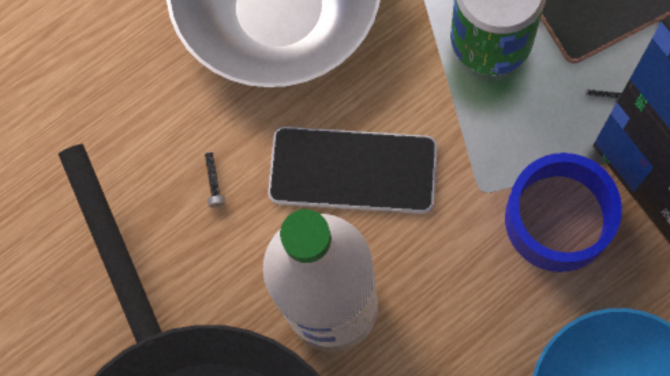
1. Could you check if the spot at pixel (x=547, y=326) is closer to the camera than 250 centimeters?
Yes
2. Report the depth value at the bolt near (x=213, y=184). Use a full sentence.
The bolt near (x=213, y=184) appears at a camera distance of 103.6 centimeters.
3. From the camera, how far is the bottle near (x=322, y=279)? Use a full sentence.
From the viewpoint of this photo, the bottle near (x=322, y=279) is 78.6 centimeters away.
4. What distance is the spot at pixel (x=188, y=229) from the camera at? Use a full sentence.
The distance between the lens and the spot at pixel (x=188, y=229) is 103.9 centimeters.
5. Can you tell how far the spot at pixel (x=386, y=154) is from the camera? Use a full sentence.
From the viewpoint of this photo, the spot at pixel (x=386, y=154) is 103.7 centimeters away.
6. Where along the depth axis is the spot at pixel (x=94, y=36), counting from the camera? Use a full sentence.
Seen from the camera, the spot at pixel (x=94, y=36) lies at a depth of 108.7 centimeters.
